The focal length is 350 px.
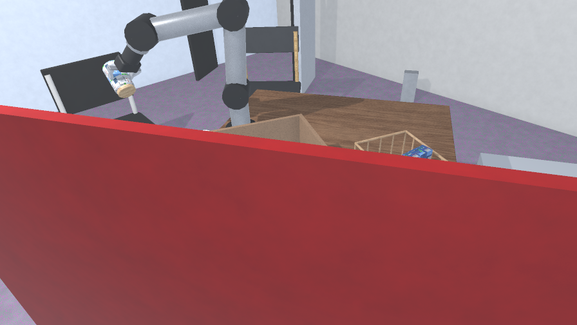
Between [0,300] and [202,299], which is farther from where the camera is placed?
[0,300]

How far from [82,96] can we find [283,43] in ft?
4.314

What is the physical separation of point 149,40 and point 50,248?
0.841m

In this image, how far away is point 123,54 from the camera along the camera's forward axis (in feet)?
4.257

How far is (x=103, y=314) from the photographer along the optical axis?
688 mm

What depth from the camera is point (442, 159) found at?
1.056 m

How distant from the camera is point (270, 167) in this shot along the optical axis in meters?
0.353

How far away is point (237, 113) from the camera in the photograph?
1.440 metres

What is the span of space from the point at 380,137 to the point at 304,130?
25.9 centimetres

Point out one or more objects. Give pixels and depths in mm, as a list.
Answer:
- jar (120, 81): 1348 mm

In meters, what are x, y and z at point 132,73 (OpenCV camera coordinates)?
(-0.621, -0.352, 1.408)

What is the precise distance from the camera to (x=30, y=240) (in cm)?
60.7

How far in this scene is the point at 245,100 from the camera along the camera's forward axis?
139.0 cm

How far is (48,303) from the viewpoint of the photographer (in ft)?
2.443

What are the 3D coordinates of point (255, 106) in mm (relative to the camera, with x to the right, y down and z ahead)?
(-161, -278, 1750)

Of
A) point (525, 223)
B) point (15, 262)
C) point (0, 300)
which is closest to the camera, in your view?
point (525, 223)

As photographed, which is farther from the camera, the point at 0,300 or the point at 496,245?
the point at 0,300

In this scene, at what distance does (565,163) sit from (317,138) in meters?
1.633
